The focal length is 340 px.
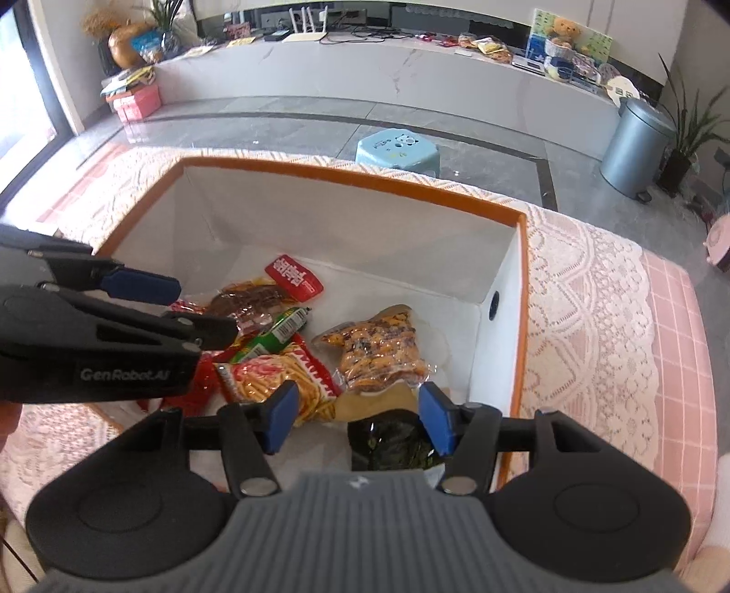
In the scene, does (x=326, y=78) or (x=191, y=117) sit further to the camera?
(x=191, y=117)

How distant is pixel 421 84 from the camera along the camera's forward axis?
1231 mm

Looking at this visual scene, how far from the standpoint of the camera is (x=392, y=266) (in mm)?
292

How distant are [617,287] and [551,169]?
104.4cm

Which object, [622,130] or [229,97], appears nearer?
[622,130]

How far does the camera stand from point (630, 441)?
22.0 centimetres

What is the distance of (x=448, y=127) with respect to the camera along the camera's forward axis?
4.073 feet

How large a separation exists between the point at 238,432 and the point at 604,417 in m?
0.301

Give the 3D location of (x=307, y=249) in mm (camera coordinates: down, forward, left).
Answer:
(-54, 311, 49)

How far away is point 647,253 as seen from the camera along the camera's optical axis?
34.2 cm

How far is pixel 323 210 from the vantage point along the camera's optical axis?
10.33 inches

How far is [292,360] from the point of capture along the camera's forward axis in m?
0.227

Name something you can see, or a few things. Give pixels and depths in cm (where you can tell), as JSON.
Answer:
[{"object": "green sausage stick", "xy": [285, 326], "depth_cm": 26.4}, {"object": "grey bin", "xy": [636, 146]}, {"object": "dark pack", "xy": [396, 447], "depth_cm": 17.0}, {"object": "light blue stool", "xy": [397, 148], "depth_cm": 88.2}]

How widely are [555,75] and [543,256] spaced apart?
1.268m

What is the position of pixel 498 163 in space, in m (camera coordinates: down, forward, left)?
(-0.533, 1.109, -0.505)

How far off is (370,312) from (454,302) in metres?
0.075

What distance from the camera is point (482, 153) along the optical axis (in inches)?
44.90

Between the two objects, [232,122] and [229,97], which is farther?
[229,97]
